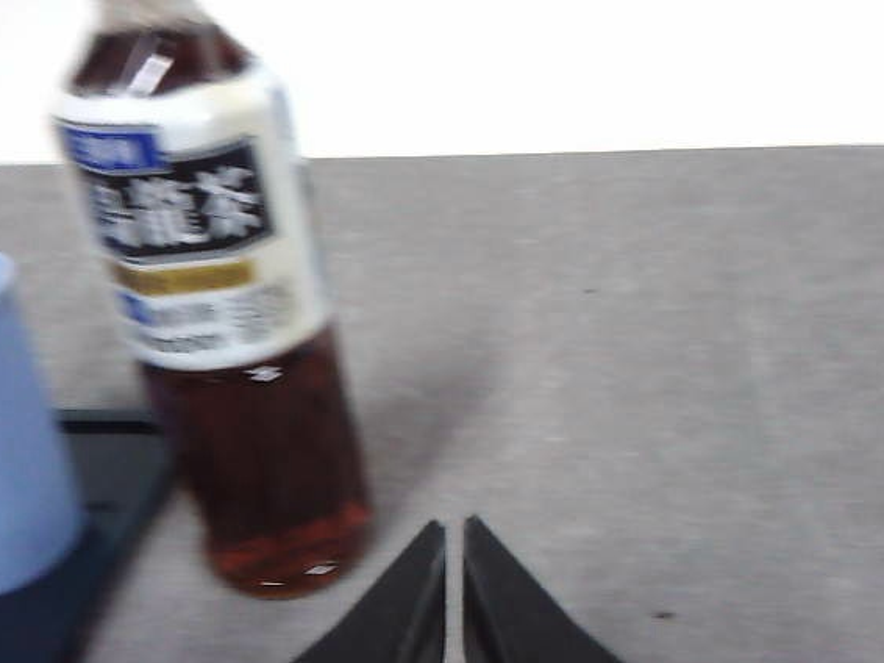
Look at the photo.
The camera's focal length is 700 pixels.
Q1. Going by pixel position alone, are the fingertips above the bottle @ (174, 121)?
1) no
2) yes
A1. 1

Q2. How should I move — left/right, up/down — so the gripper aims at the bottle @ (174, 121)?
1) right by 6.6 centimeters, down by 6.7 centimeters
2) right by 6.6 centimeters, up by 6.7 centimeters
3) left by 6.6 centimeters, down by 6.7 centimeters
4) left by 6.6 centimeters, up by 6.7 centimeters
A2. 4

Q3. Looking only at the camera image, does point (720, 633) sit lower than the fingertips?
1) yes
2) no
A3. 1

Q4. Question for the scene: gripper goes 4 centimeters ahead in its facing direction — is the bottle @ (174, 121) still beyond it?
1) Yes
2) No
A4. 1

